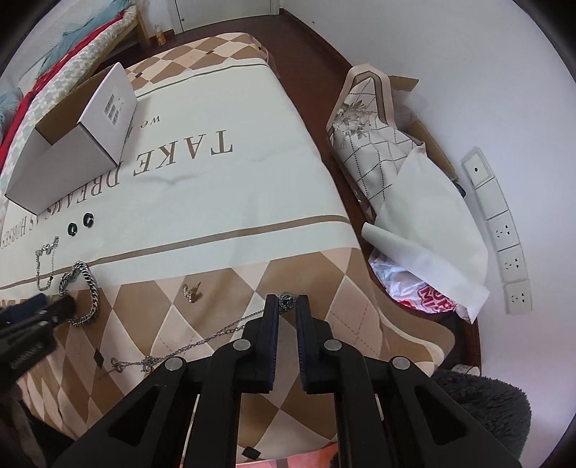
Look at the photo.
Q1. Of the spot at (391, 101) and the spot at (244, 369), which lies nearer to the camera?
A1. The spot at (244, 369).

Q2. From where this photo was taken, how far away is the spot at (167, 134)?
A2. 6.9 inches.

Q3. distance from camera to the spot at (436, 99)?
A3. 17.3 inches.

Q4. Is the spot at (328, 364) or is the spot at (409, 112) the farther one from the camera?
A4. The spot at (409, 112).

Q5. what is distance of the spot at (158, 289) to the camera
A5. 5.4 inches.

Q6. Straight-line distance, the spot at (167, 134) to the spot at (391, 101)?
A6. 22.8 inches.

